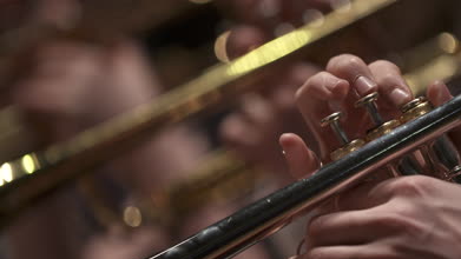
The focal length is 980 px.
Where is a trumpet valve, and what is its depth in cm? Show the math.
Location: (341, 137)
Opposite edges: (330, 114), (349, 152)
Apparent size = sqrt((349 - 330)^2 + (152 - 114)^2) = 42 px
Actual size: about 2.6 cm
Depth = focal length * actual size / apparent size = 980 * 2.6 / 42 = 60.7 cm
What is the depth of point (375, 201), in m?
0.58
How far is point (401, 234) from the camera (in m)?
0.56
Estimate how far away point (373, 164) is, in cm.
58.6
